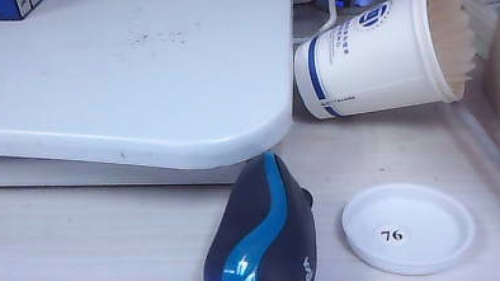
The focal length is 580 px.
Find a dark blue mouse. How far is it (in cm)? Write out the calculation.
Position in the image: (263, 249)
Edges: (216, 233), (316, 270)
Size in the image = √((316 − 216)² + (270 − 233)²) = 107 px
Actual size ≈ 4.8 cm
Depth = focal length × actual size ÷ size in the image = 580 × 4.8 ÷ 107 = 26.0 cm
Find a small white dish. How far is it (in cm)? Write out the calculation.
Position in the image: (407, 229)
Edges: (343, 229), (476, 229)
Size in the image = 476 − 343 = 133 px
Actual size ≈ 7.2 cm
Depth = focal length × actual size ÷ size in the image = 580 × 7.2 ÷ 133 = 31.4 cm
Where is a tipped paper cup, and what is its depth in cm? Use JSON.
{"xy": [385, 48], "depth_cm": 34.6}
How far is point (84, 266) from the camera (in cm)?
30.9
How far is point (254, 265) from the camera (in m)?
0.24
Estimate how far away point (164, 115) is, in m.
0.32
